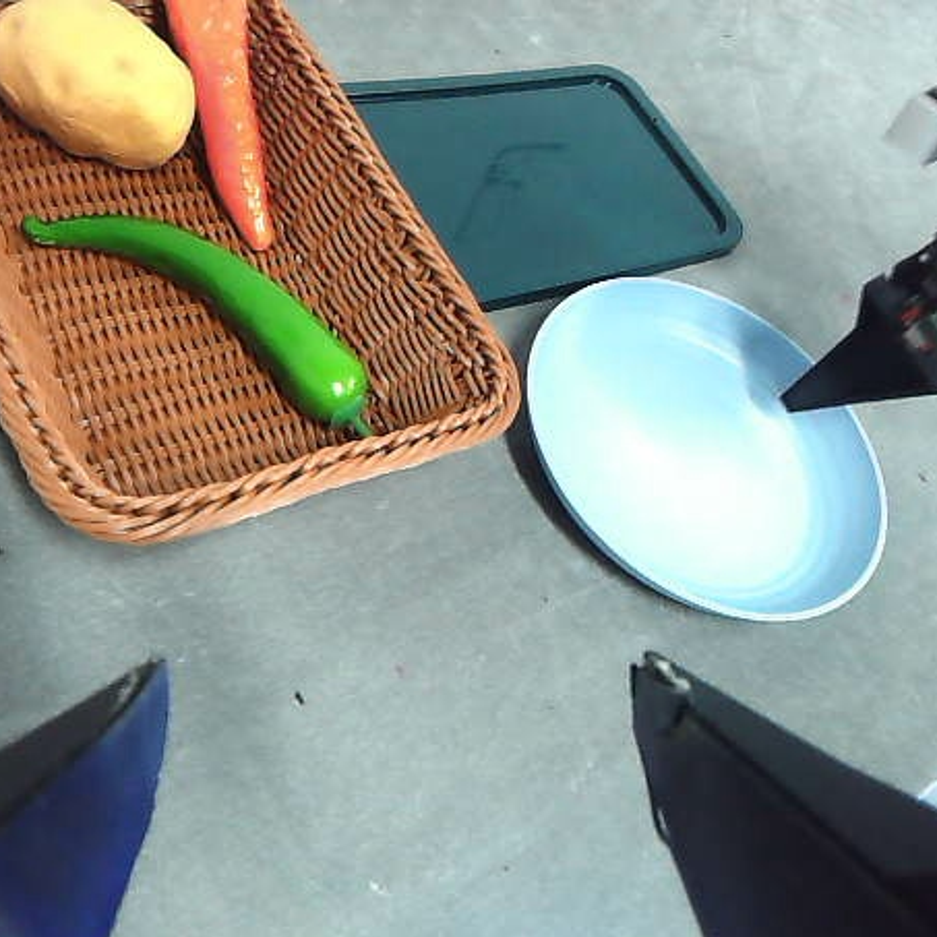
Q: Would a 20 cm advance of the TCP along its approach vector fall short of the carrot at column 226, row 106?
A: Yes.
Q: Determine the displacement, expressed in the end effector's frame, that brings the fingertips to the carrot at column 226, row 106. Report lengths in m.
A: Go 0.081 m left, 0.088 m up and 0.353 m forward.
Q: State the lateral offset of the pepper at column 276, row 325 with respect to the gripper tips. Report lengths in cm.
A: Just about 5.3 cm left.
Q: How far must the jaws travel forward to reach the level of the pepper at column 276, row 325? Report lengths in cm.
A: That'd be 27.7 cm.
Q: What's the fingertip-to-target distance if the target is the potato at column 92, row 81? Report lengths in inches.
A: About 14.0 in.
